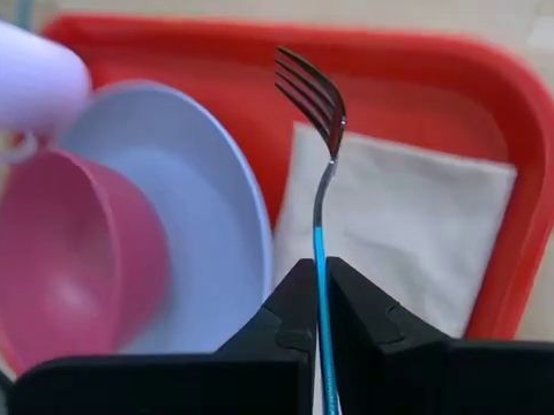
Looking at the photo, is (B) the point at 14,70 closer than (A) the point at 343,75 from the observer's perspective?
No

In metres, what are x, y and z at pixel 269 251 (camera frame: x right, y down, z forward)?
(-0.004, 0.026, 0.217)

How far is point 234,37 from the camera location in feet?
0.827

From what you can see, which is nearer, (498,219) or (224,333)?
(498,219)

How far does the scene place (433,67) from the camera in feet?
0.654

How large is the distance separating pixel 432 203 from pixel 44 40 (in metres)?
0.337

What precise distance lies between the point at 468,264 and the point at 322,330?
0.133 meters

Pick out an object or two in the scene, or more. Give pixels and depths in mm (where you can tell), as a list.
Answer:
- fork [317,127]
- napkin [426,231]: 200 mm

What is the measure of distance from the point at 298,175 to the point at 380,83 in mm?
74

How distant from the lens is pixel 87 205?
287 millimetres

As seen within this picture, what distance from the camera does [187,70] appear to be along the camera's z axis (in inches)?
11.61

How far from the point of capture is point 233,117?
0.274 m

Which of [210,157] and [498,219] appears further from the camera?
[210,157]

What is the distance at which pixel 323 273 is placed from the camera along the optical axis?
93 mm

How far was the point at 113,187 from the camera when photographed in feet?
0.747

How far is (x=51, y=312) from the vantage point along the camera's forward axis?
0.290m

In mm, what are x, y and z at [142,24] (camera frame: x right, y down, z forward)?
(-105, -143, 292)

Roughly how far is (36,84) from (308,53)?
0.221 meters
